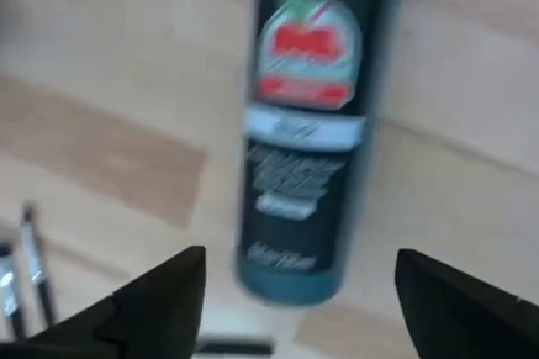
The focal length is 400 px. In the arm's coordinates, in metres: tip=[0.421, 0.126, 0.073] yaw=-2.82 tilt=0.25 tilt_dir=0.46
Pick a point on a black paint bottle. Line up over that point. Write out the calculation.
Black paint bottle: at (307, 132)
Going straight down, the gripper lands at: (320, 210)
Offset right in the image ≈ -0.005 m
Offset up in the image ≈ 0.028 m
Image right, in the arm's axes = (cos(yaw), sin(yaw)) = (cos(-2.82), sin(-2.82)) = (-0.949, -0.316)
Image up, in the arm's axes = (-sin(yaw), cos(yaw)) = (0.316, -0.949)
Move = offset right × image right + offset up × image up = -0.005 × (-0.949, -0.316) + 0.028 × (0.316, -0.949) = (0.014, -0.025) m
Target = tip + move = (0.421, 0.126) + (0.014, -0.025) = (0.435, 0.101) m
Distance to move = √(0.014² + (-0.025)²) = 0.029 m
Lined up to begin with (within 0.02 m)? 0.029 ≥ 0.02, so no
